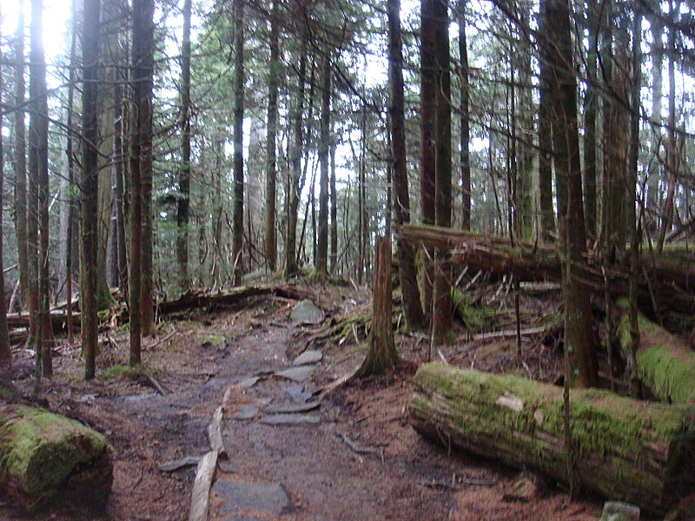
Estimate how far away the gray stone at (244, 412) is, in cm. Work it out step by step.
Edges: (232, 416), (258, 412)
Real size ~ 35.4 cm
Apparent size = sqrt((258 - 232)**2 + (416 - 412)**2) = 26 px
Focal length ~ 550 px
Distance from the camera = focal length * real size / apparent size = 550 * 35.4 / 26 = 748.8 cm
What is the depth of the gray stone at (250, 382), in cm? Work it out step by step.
Edges: (238, 384), (259, 379)
Real size ~ 37.3 cm
Apparent size = sqrt((259 - 238)**2 + (384 - 379)**2) = 22 px
Distance from the camera = focal length * real size / apparent size = 550 * 37.3 / 22 = 932.5 cm
